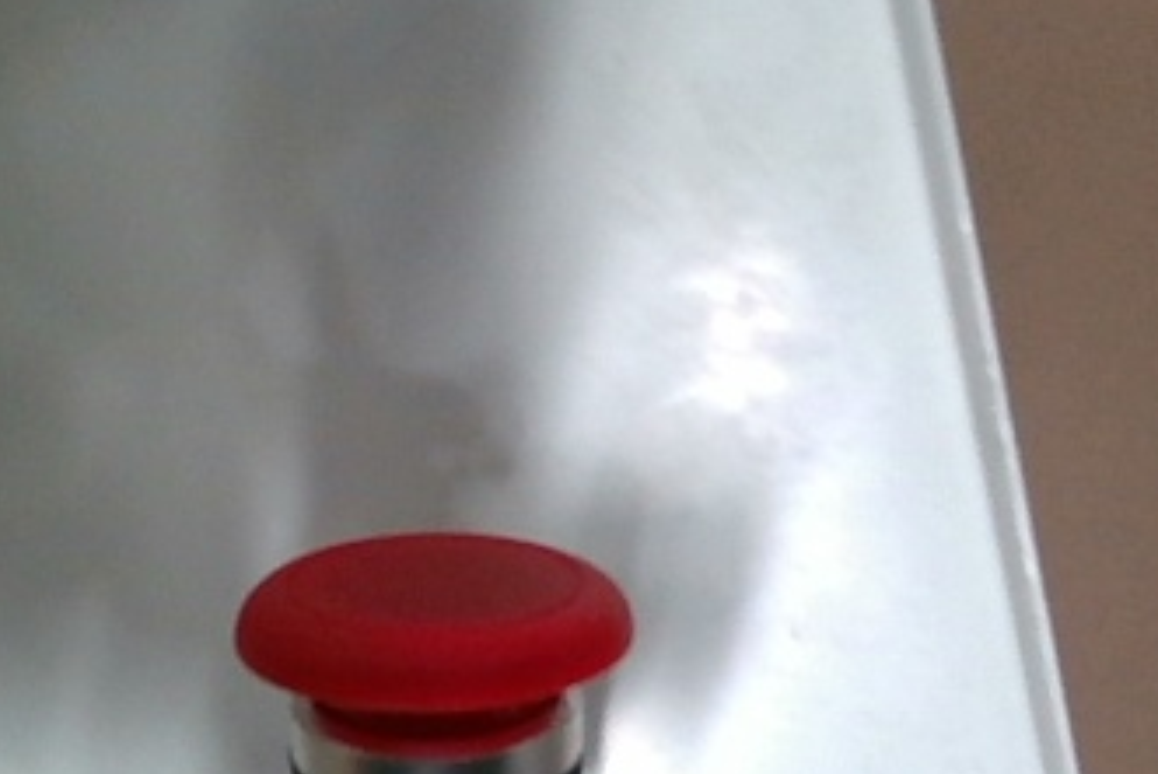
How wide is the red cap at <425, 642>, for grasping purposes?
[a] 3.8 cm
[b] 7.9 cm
a

